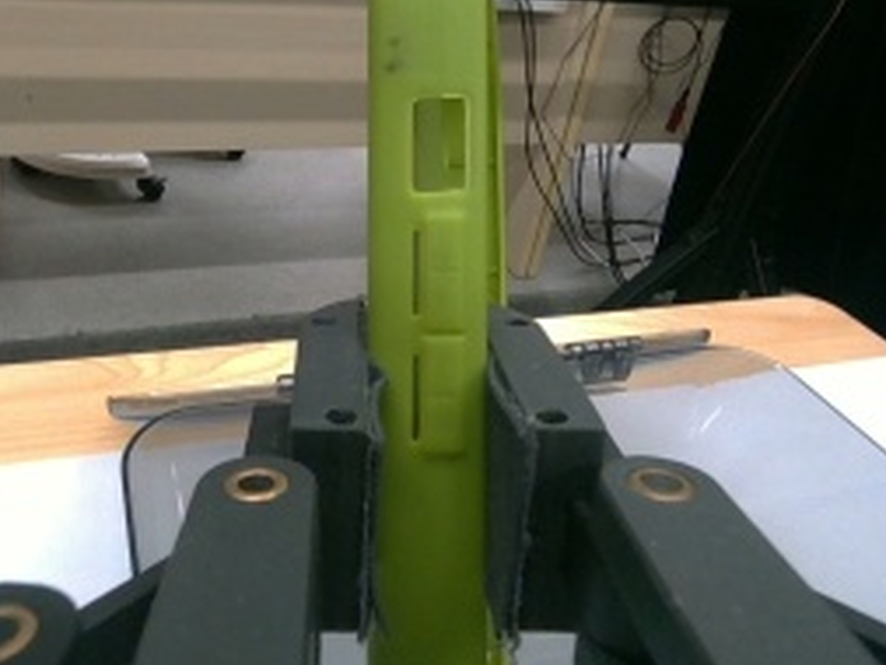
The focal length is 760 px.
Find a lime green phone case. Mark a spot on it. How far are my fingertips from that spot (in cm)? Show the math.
Where the fingertips would meet: at (408, 365), depth ≈ 11.2 cm
Lime green phone case: at (435, 278), depth ≈ 9.2 cm
Ahead = object depth − fingertip depth = 9.2 − 11.2 = -2.0 cm
Right of the fingertips ≈ 0.1 cm
Down from the fingertips ≈ -1.2 cm
Distance = √(ahead² + right² + down²) = √((-2.0)² + 0.1² + (-1.2)²) = 2.3 cm
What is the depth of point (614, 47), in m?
1.47
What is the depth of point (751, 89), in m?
1.25
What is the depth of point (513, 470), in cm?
8.0
